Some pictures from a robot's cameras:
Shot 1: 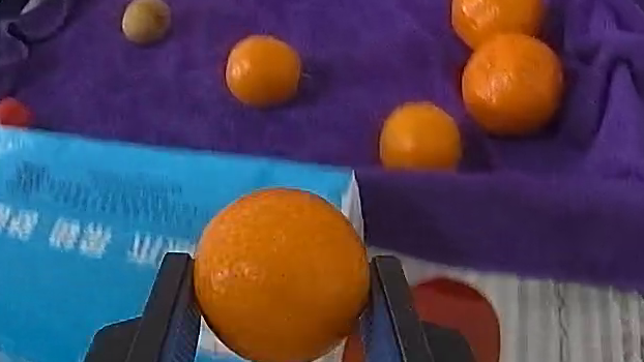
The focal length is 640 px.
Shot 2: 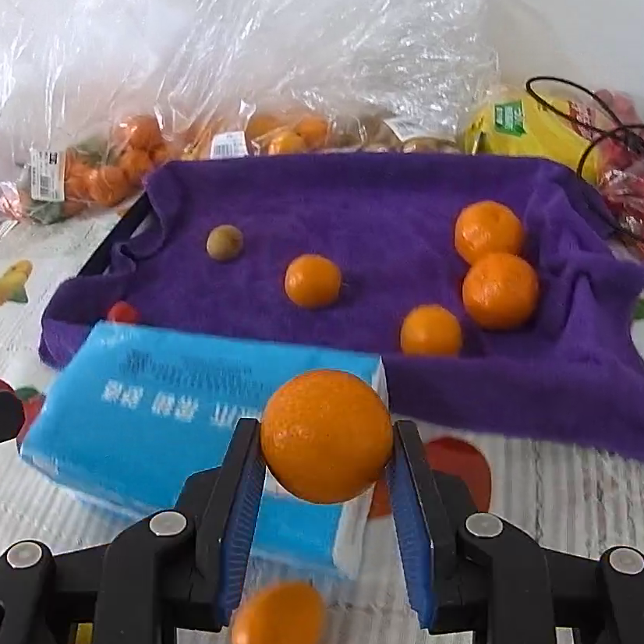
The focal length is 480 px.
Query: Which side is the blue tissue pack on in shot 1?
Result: left
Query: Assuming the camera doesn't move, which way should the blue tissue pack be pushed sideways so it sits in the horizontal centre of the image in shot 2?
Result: right
